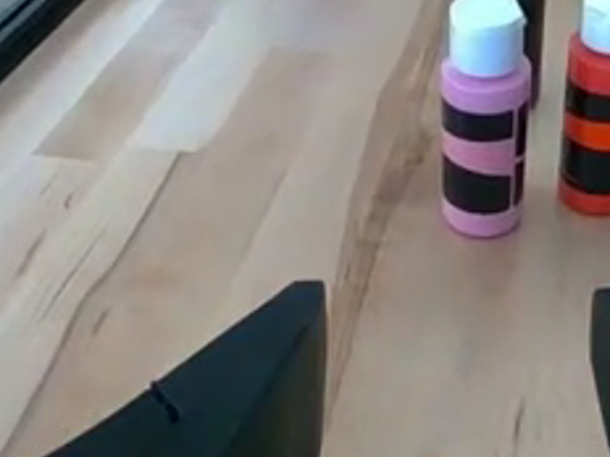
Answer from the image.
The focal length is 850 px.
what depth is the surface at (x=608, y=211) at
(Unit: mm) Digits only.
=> 348
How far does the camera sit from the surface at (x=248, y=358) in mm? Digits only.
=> 85
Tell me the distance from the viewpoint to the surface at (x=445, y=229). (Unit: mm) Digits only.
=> 357
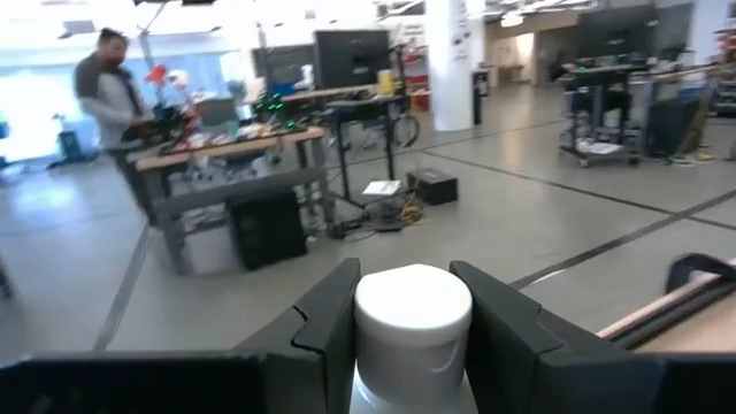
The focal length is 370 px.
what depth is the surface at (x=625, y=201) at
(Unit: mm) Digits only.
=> 2917
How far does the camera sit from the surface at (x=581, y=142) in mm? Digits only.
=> 4021
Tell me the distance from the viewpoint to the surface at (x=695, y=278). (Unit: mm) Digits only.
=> 529
